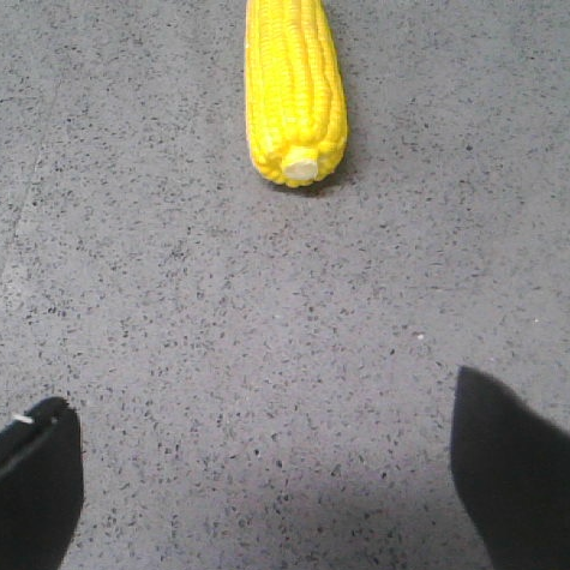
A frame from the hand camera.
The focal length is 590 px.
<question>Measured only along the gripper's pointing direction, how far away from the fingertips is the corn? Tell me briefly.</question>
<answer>Measured along the approach axis, the fingertips are short of the corn by 19.9cm.</answer>
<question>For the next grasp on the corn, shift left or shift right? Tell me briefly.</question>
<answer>Relative to my fingers, the corn is on my right.</answer>
